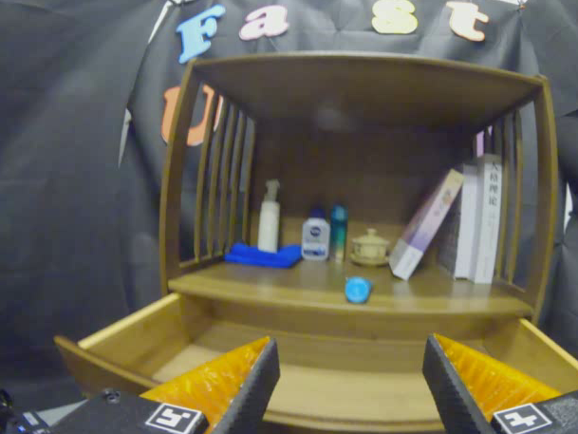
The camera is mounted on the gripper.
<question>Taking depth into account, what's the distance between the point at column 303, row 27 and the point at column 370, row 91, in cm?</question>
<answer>85.8</answer>
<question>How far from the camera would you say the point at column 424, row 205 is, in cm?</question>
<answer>58.1</answer>
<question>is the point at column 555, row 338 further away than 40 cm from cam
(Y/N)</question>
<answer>Y</answer>
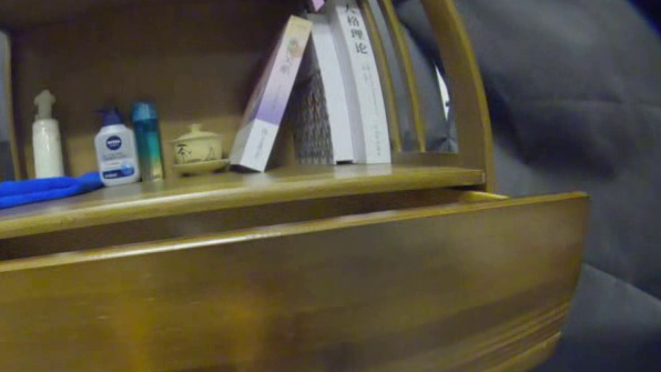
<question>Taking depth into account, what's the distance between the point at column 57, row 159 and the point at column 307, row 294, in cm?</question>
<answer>49.6</answer>
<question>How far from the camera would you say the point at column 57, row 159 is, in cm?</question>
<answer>42.0</answer>
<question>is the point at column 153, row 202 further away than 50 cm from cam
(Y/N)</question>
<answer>N</answer>
